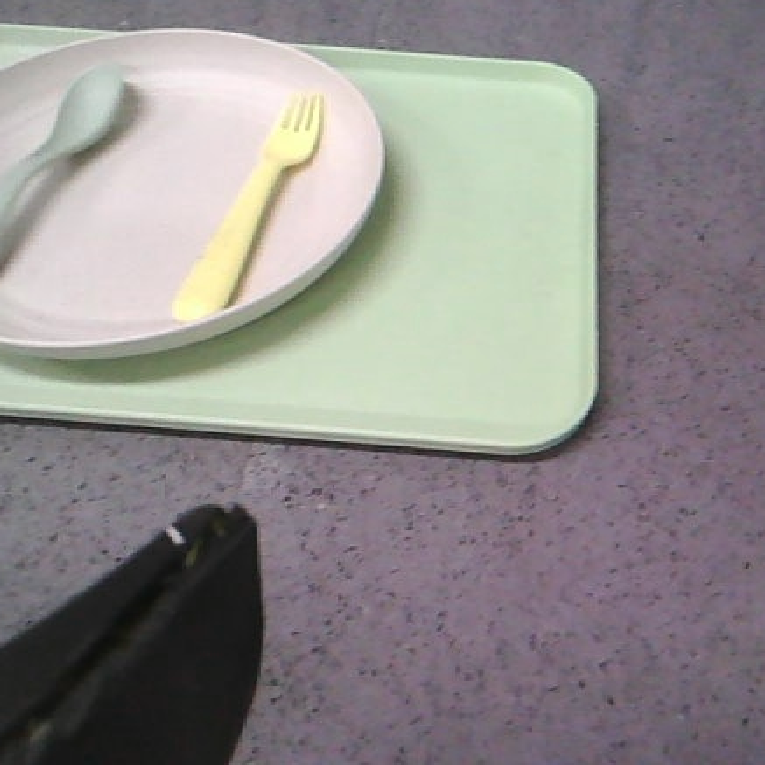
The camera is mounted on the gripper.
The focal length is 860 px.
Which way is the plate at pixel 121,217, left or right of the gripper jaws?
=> Left
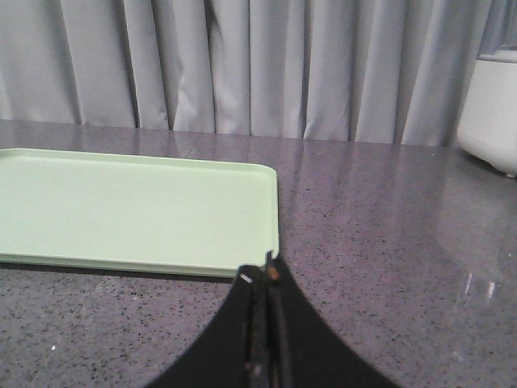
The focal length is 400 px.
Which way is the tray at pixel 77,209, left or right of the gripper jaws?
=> Left
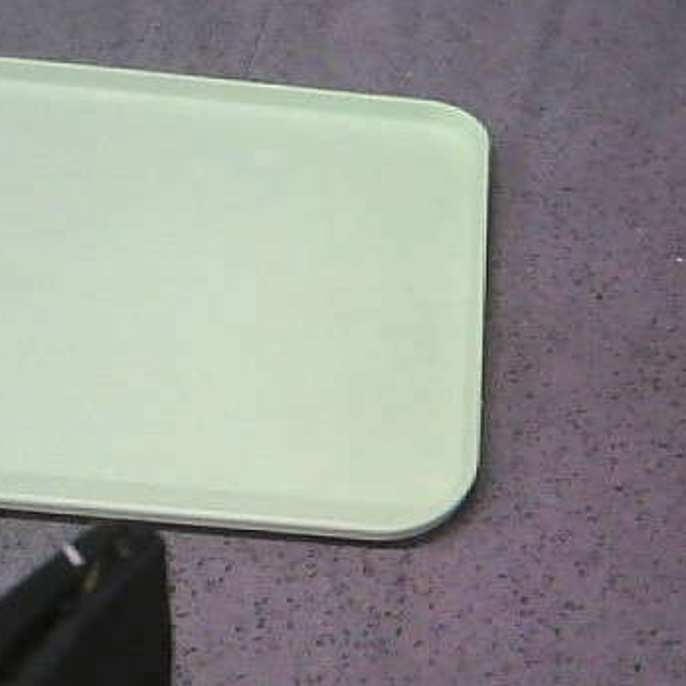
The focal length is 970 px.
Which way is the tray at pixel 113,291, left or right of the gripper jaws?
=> Left
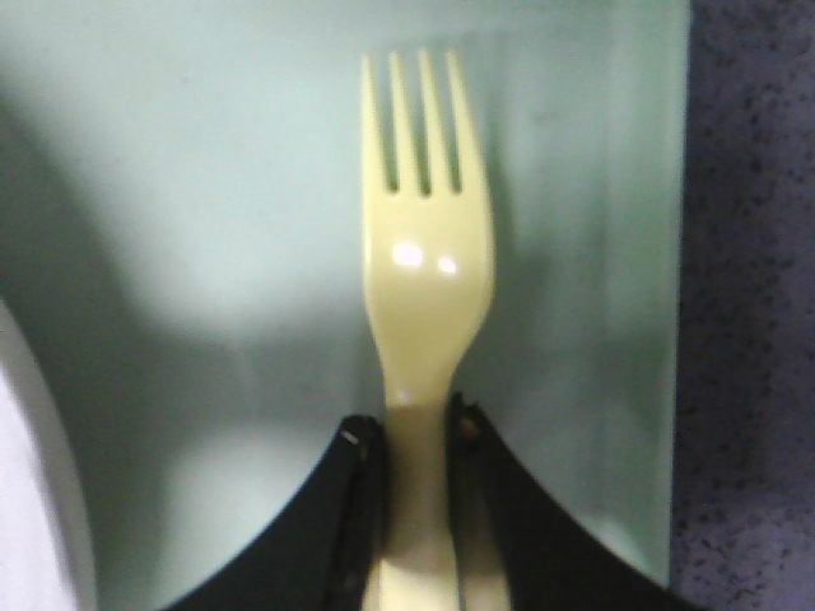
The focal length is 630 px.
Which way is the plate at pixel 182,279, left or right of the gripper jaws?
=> Left
